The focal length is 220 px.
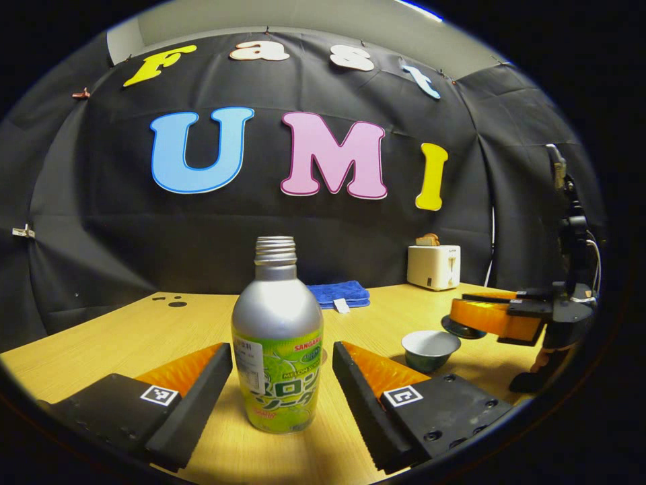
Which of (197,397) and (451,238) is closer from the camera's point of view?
(197,397)

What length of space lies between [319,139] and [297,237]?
353 millimetres

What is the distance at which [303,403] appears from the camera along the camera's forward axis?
11.6 centimetres

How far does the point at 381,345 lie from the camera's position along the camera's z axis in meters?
0.336

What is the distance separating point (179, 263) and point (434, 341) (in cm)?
65.3

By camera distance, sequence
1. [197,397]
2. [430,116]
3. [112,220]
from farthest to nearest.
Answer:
[430,116] → [112,220] → [197,397]

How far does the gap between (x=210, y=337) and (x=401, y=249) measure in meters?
0.698

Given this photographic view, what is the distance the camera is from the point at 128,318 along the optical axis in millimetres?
322

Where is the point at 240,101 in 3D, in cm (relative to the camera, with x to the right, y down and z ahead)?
(-22.6, -50.1, 49.4)

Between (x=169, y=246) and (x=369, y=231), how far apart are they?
0.640 m

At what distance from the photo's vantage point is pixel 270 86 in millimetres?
515

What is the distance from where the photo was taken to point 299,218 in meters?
0.625

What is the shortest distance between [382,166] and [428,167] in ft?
0.774

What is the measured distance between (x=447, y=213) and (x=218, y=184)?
0.879m

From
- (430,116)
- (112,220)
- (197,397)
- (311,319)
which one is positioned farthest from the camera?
(430,116)

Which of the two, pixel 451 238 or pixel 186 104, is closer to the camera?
pixel 186 104

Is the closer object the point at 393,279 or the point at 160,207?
the point at 160,207

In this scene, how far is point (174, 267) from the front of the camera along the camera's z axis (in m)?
0.527

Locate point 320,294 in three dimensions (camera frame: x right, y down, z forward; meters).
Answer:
(-0.004, 0.171, 0.616)

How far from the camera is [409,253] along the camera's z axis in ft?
2.674

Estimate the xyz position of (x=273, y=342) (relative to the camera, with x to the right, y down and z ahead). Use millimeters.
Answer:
(-26, 65, 108)

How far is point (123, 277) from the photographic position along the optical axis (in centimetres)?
45.7

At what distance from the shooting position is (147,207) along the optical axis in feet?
1.507
